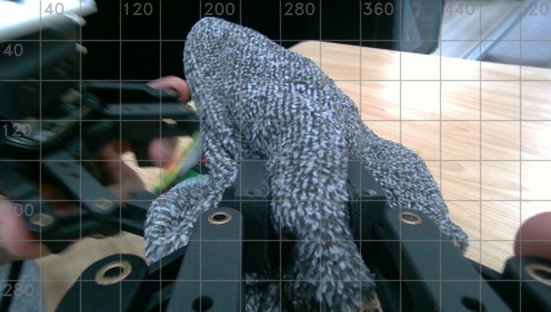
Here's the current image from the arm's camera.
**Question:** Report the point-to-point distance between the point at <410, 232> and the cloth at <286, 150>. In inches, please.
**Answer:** 1.7

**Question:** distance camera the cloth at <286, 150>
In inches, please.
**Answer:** 3.6

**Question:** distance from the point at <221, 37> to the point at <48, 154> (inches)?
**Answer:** 4.3

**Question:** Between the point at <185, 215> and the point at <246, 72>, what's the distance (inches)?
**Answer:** 2.7

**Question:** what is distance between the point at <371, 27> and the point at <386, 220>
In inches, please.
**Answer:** 57.4

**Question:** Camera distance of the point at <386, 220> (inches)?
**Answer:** 2.8

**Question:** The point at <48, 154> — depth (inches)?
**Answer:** 5.8

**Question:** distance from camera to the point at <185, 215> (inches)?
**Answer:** 3.9

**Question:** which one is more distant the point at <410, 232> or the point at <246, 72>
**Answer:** point at <246, 72>

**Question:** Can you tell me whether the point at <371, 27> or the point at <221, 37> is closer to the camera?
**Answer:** point at <221, 37>

